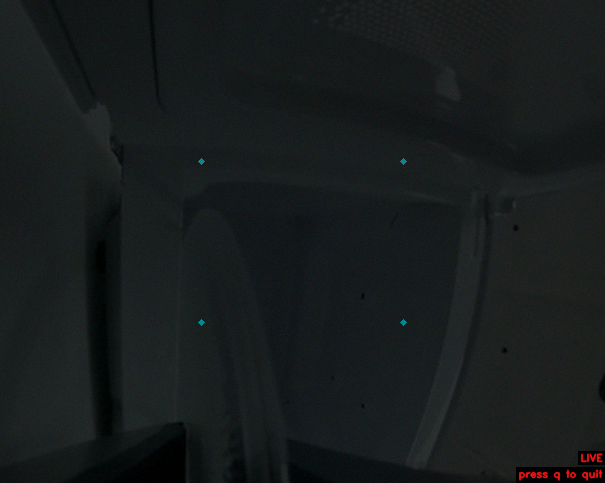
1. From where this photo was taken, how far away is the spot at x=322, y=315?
~392 millimetres
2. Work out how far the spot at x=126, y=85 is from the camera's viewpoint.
~72 millimetres
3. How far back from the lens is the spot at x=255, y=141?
~120 millimetres
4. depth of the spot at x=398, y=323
~254 millimetres
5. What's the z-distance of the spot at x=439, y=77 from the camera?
~94 millimetres
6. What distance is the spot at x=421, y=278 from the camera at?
~230 millimetres
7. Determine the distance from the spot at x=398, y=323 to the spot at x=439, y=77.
~202 millimetres
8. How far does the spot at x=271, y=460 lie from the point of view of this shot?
~69 millimetres
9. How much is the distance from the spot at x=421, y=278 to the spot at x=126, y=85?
~223 millimetres
